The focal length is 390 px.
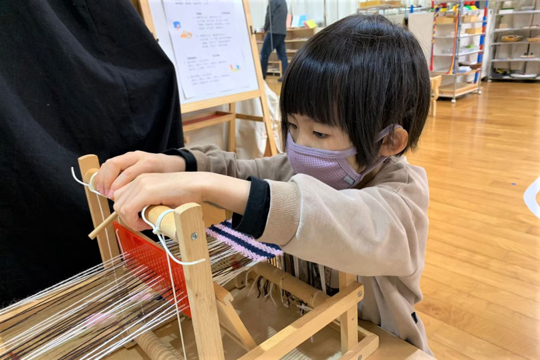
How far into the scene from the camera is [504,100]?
4.36 meters

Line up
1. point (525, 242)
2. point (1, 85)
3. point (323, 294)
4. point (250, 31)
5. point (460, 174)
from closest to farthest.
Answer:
point (323, 294) → point (1, 85) → point (525, 242) → point (250, 31) → point (460, 174)

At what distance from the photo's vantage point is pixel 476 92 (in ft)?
16.2

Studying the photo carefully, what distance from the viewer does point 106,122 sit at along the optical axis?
1085 millimetres

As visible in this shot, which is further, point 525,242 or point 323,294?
point 525,242

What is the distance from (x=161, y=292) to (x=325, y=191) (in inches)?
11.5

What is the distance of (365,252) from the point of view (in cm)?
50

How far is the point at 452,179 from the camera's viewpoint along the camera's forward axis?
238 cm

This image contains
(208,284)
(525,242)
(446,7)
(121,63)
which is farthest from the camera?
(446,7)

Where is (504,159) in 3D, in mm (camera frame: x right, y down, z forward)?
(1590, -138, 2641)

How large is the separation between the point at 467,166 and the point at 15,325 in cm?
262

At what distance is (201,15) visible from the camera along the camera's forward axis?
5.91ft

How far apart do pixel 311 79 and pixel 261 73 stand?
1567 millimetres

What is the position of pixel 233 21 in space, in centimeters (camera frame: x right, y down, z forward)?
(-18, -79, 195)

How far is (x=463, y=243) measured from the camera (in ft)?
5.66

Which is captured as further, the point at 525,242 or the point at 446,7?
the point at 446,7

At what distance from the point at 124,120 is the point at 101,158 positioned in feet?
0.43

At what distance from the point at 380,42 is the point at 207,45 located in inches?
55.1

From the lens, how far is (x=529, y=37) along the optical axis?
5305mm

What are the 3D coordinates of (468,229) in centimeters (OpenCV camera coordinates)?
(93, 23, 182)

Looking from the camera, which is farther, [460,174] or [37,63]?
[460,174]

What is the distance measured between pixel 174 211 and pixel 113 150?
81cm

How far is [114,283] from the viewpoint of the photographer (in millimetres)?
648
